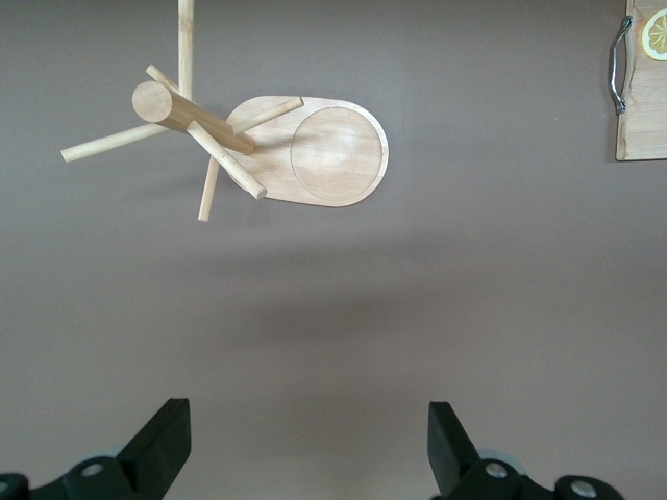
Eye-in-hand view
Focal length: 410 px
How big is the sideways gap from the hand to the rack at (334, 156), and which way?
0.6 cm to the right.

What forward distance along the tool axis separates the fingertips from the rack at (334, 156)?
~37.8 cm.

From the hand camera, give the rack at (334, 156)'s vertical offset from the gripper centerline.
15.7 cm up.

